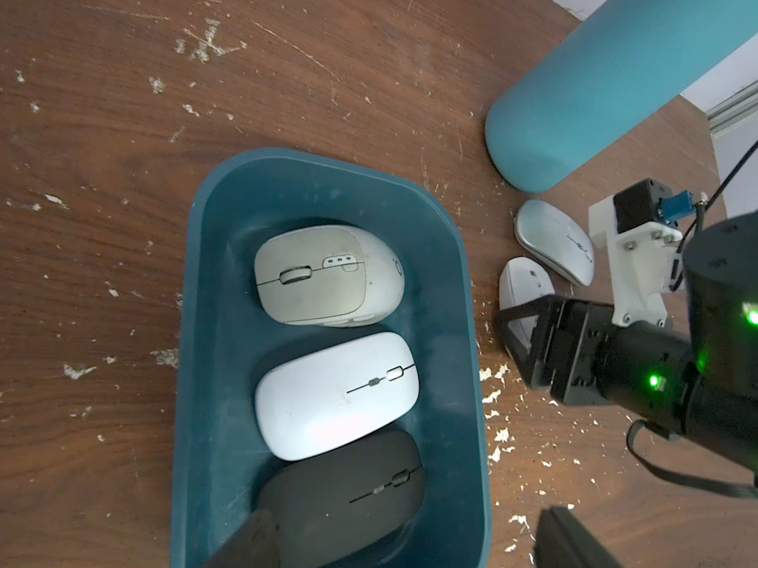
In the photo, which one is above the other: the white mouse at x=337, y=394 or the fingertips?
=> In the photo, the white mouse at x=337, y=394 is above the fingertips.
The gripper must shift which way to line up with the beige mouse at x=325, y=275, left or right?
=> That's left.
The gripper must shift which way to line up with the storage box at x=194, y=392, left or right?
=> That's left.
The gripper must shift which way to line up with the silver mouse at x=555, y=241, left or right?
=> That's right.
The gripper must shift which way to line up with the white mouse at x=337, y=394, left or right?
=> That's left.
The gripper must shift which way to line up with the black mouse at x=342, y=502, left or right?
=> That's left.
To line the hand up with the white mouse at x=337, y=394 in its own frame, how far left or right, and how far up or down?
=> The alignment correction needed for the white mouse at x=337, y=394 in the end effector's frame is 3.8cm to the left and 5.3cm down.
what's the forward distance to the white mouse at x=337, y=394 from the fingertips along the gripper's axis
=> Looks like 11.9cm.
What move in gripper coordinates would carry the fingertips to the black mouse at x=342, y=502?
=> Shift 3.4cm to the left, 10.1cm down and 8.7cm forward.
